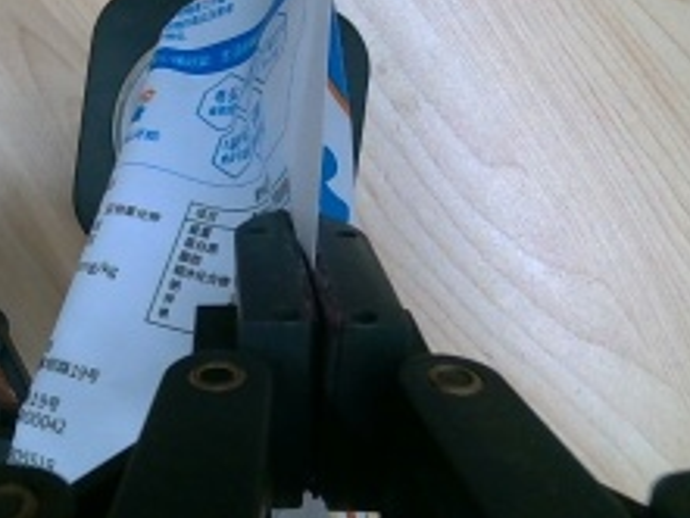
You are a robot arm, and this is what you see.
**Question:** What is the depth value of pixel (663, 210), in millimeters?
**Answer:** 291

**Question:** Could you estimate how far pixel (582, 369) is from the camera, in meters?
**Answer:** 0.288

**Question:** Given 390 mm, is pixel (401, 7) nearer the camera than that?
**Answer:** Yes

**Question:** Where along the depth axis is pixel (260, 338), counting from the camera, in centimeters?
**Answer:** 8.0

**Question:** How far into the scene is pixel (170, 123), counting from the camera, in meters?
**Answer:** 0.133

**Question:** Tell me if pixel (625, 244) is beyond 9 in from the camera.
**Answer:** Yes

